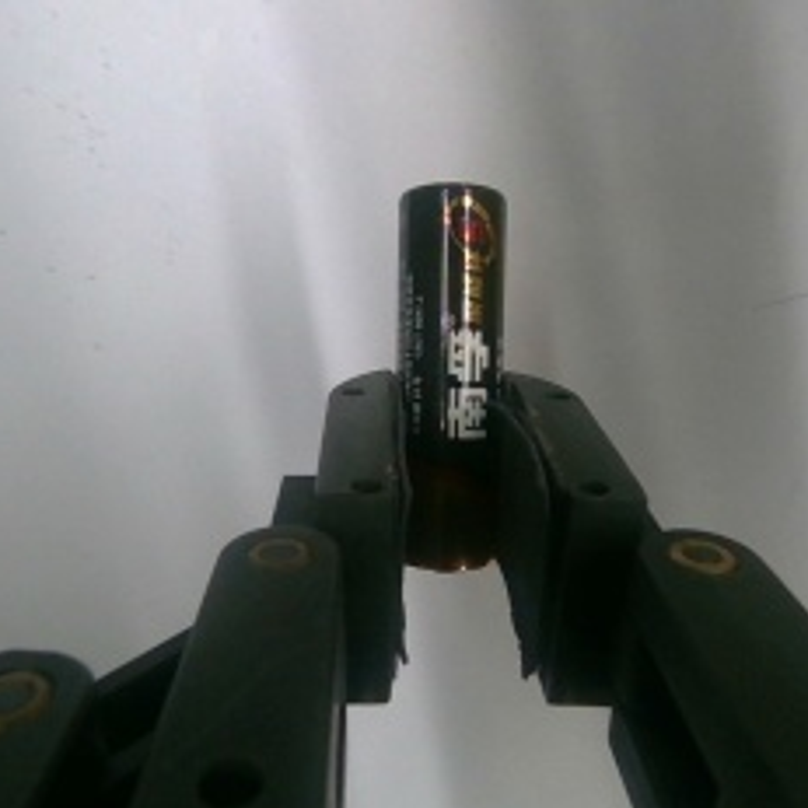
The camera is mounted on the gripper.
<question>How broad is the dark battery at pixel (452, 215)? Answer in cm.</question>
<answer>~1.1 centimetres</answer>
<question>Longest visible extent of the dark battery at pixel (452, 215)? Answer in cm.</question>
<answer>~4.2 centimetres</answer>
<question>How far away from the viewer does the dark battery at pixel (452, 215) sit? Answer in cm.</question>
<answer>~8.0 centimetres</answer>
